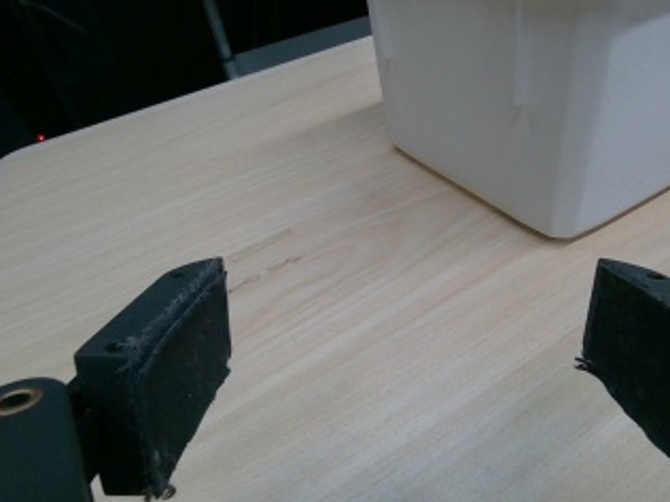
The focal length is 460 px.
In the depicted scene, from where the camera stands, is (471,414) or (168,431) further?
(471,414)

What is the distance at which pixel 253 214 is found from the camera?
302mm

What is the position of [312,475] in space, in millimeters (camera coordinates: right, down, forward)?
(-8, 81, 166)

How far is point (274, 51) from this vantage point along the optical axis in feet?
4.514

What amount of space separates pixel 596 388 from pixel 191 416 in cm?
15.2

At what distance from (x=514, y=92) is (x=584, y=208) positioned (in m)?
0.067

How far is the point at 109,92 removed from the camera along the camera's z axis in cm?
121.6

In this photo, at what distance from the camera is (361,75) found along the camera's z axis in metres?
0.456

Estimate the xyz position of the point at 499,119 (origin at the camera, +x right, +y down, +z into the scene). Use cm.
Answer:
(8.2, -6.5, 22.4)

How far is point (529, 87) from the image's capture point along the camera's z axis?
0.656 ft

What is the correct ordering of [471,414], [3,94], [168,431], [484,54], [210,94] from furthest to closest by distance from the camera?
1. [3,94]
2. [210,94]
3. [484,54]
4. [471,414]
5. [168,431]

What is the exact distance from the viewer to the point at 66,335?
24.7cm

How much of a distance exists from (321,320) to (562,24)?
0.533 ft

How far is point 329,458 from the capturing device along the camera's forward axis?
0.169m

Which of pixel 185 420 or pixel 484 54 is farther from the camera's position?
pixel 484 54

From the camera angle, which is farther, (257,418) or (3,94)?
(3,94)

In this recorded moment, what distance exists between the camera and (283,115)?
41.5 cm

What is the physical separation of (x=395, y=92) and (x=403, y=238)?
0.103 metres

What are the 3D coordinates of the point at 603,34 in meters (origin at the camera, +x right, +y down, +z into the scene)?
(0.104, -0.084, 0.171)

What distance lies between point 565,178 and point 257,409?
6.78 inches

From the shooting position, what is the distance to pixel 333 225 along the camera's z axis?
27.7 cm

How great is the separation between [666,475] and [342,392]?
0.380 feet

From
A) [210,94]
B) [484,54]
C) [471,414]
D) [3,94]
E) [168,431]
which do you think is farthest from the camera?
[3,94]
